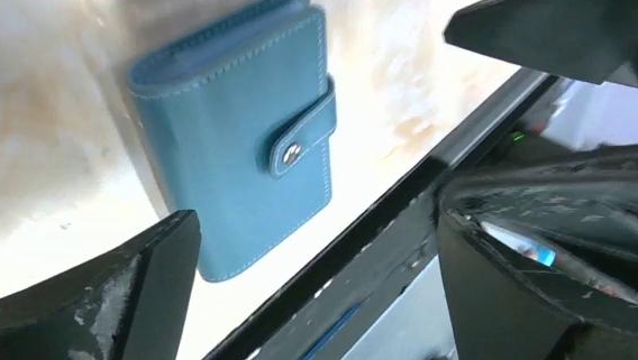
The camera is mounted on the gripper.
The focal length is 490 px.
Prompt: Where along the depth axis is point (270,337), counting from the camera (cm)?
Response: 30.9 centimeters

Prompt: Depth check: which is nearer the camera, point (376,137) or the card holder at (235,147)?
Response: The card holder at (235,147)

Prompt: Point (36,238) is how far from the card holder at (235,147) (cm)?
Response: 7.0 centimeters

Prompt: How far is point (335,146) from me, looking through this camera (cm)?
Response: 25.5 centimeters

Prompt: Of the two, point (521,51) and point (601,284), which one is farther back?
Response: Point (521,51)

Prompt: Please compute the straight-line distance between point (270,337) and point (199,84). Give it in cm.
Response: 20.8 centimeters

